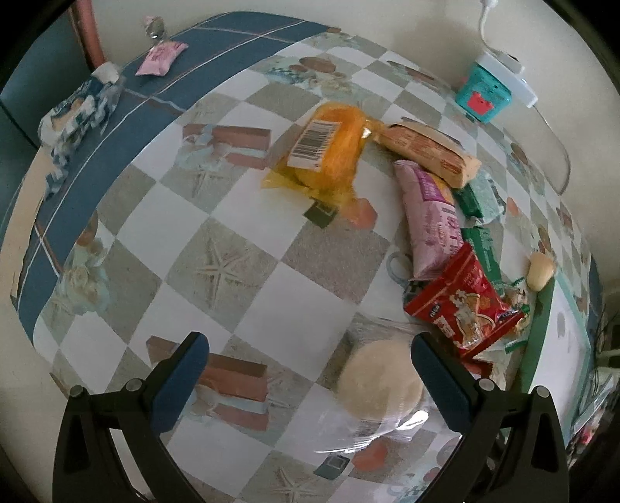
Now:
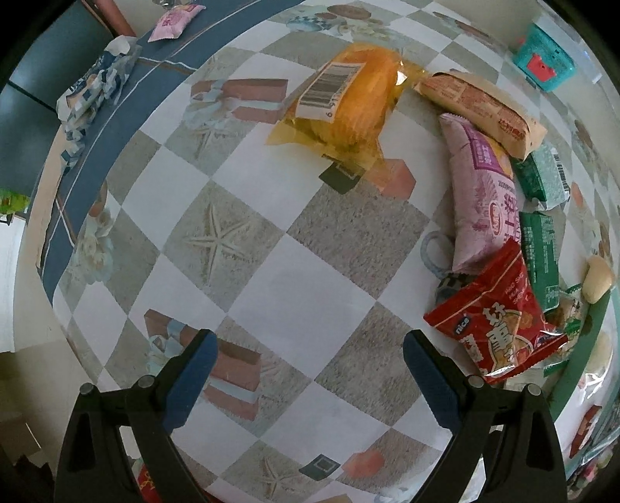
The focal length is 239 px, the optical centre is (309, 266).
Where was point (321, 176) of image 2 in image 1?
[304, 214]
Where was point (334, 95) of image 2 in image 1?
[319, 149]
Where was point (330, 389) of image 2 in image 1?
[330, 388]
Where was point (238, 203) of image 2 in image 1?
[236, 237]
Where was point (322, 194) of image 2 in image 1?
[306, 229]
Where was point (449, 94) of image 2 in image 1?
[402, 142]
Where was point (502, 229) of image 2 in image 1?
[448, 242]
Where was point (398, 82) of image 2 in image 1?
[364, 136]
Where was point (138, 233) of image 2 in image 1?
[136, 264]
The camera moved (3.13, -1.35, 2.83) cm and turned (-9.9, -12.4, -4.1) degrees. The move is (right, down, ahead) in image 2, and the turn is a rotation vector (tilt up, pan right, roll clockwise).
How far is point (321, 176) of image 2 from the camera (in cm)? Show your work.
In image 1: (304, 214)
Lens distortion: small
Without the rotation = (304, 214) rotated by (9.9, 12.4, 4.1) degrees = (363, 168)
Parallax in x = 363 - 321 = 42 px
Pixels from centre = 363 - 309 = 54 px
Depth = (focal length * move right - pixels from centre * move ahead) / parallax = (239 * 3.13 - 54 * 2.83) / 42 = (748.07 - 152.82) / 42 = 595.25 / 42 = 14.2 cm
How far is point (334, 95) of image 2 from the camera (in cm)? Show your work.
In image 1: (319, 149)
Lens distortion: too large to triangulate
Depth ≈ 10.2 cm
